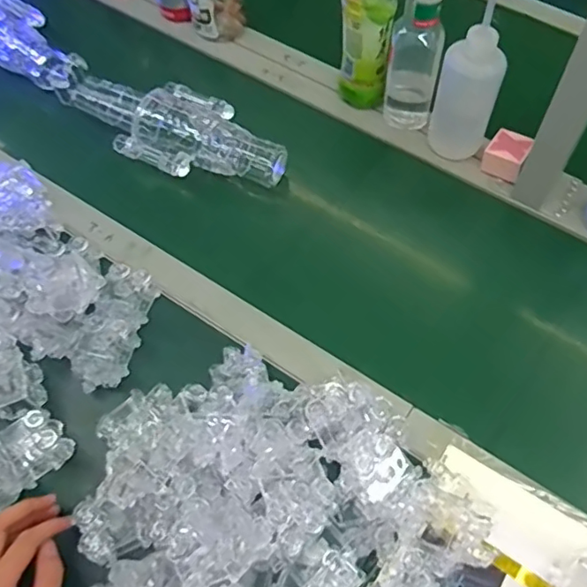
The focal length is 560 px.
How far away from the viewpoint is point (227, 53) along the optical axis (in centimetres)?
82.3

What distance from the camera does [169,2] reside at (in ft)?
2.75

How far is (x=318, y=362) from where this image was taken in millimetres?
626

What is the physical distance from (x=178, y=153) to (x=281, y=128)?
8.28 inches

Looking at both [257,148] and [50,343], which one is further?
[257,148]

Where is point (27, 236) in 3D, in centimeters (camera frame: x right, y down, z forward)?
(-28.3, -6.3, 63.9)

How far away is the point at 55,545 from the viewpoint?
1.544 feet

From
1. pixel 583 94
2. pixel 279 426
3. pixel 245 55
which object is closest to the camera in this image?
pixel 279 426

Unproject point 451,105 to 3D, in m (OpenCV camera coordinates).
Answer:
(0.190, -0.225, 0.640)

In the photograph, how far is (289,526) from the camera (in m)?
0.45

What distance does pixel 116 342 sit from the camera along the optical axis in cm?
56.7

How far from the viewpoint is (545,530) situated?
47.2 centimetres

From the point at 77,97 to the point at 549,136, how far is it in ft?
1.90

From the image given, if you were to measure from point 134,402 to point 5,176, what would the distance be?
324 mm

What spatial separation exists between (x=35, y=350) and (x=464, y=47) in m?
0.54

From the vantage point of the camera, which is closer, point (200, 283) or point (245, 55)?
point (200, 283)

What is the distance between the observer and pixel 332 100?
77.2 centimetres

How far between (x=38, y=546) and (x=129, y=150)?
0.43 metres

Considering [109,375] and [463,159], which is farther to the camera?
[463,159]

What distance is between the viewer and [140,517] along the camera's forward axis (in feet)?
1.56

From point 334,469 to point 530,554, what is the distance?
18.5 cm

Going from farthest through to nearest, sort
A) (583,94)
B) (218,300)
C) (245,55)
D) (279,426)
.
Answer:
(245,55)
(218,300)
(583,94)
(279,426)

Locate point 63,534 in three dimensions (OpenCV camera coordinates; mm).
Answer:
(-186, 198, 490)
